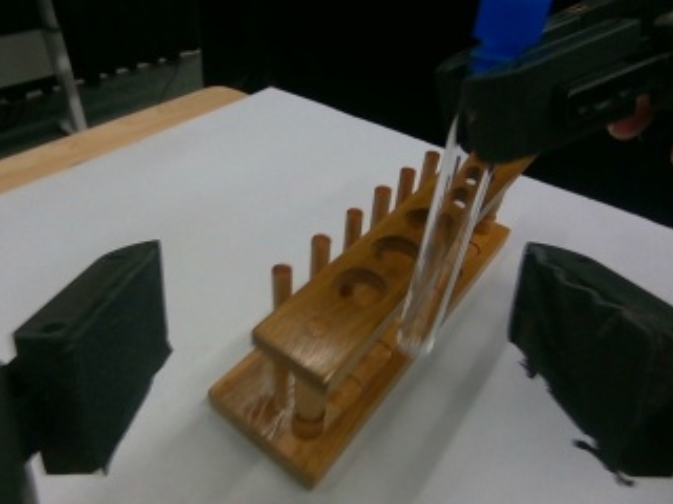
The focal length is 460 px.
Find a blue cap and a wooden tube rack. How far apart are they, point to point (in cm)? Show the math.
Blue cap: pixel (514, 34), depth ≈ 11.3 cm
Wooden tube rack: pixel (348, 324), depth ≈ 17.0 cm
Gap in the image plane ≈ 8.8 cm
Depth gap = 17.0 − 11.3 = 5.7 cm
Distance = √(gap in the image plane² + depth gap²) = √(8.8² + 5.7²) = 10.5 cm
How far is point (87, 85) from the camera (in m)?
2.139
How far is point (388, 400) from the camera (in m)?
0.243
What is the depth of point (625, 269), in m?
0.333
